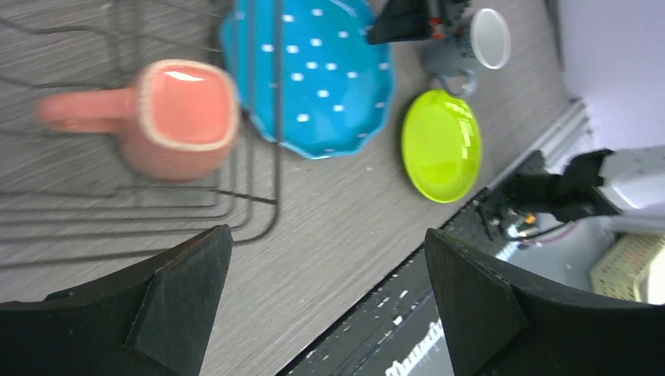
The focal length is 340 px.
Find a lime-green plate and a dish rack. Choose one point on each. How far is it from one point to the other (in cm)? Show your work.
Lime-green plate: at (441, 142), depth ≈ 46.7 cm
Dish rack: at (74, 199), depth ≈ 26.1 cm
Difference in the image plane ≈ 35.9 cm
Depth difference = 46.7 − 26.1 = 20.6 cm
Total distance = √(difference in the image plane² + depth difference²) = √(35.9² + 20.6²) = 41.4 cm
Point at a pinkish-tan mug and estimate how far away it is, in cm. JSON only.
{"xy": [169, 115], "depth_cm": 18.0}
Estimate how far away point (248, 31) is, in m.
0.323
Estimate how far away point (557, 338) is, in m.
0.061
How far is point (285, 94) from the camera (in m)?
0.344
